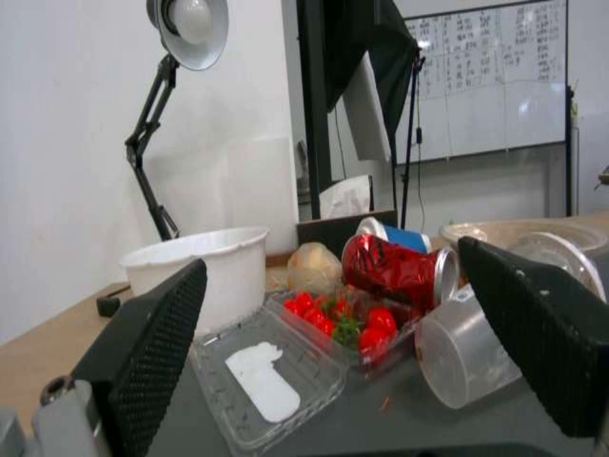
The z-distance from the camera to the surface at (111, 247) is 81 centimeters.
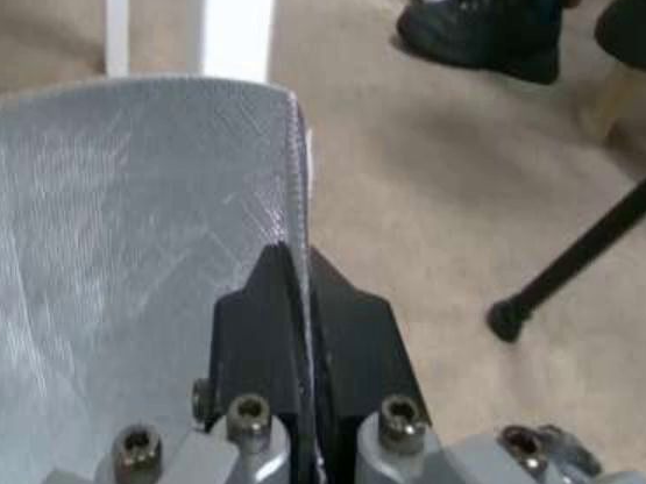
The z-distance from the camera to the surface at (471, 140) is 84 centimeters.
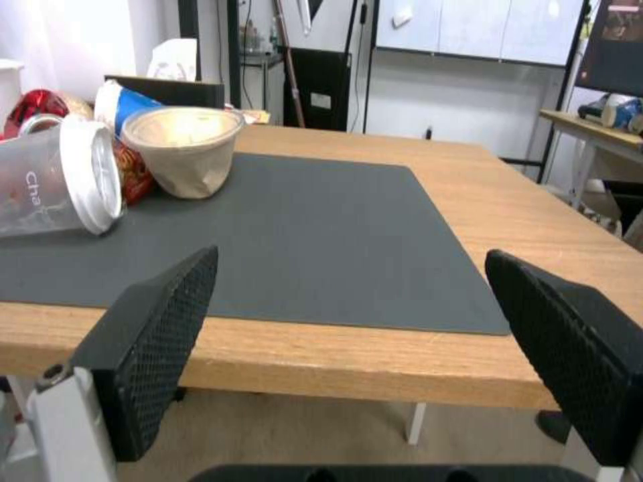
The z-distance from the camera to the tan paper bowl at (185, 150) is 36 centimeters.
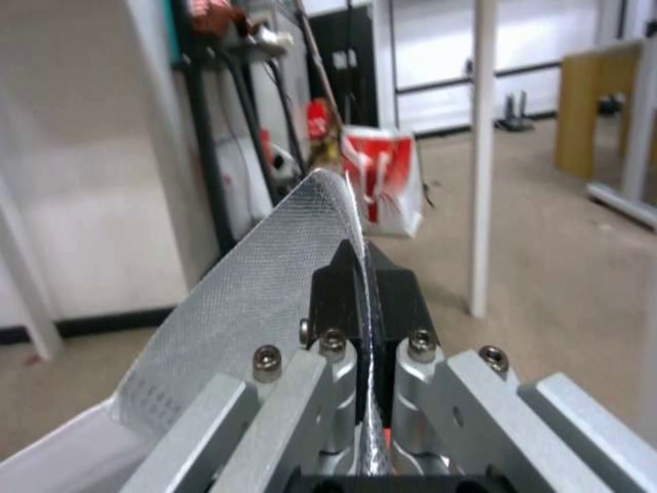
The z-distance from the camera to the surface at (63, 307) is 107 centimeters.
